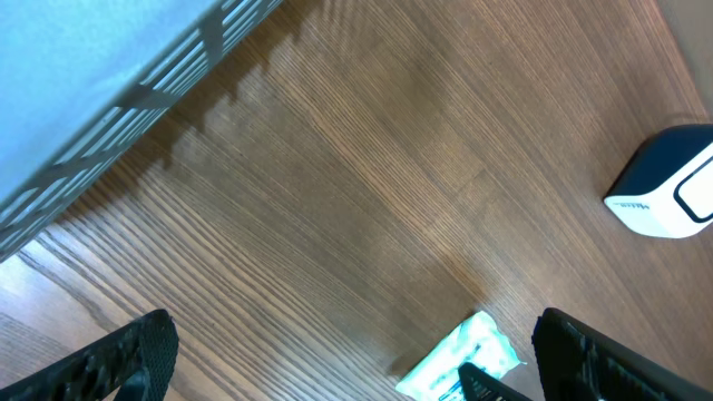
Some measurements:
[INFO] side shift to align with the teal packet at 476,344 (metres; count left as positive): -0.13
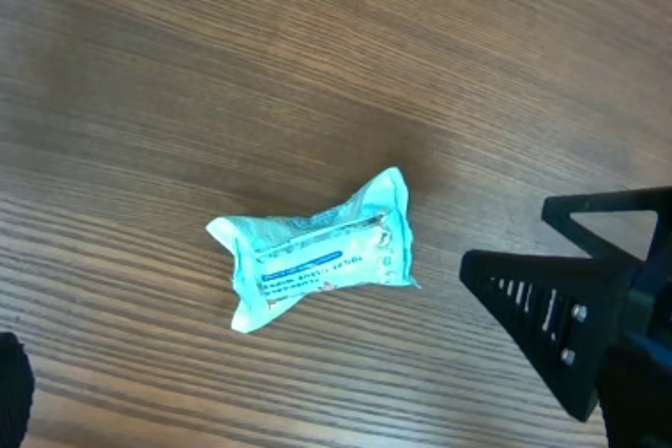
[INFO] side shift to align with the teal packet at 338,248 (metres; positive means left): -0.01
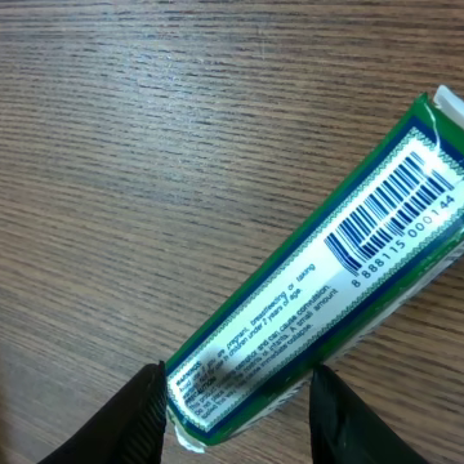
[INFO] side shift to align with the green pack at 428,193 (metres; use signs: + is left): -0.03
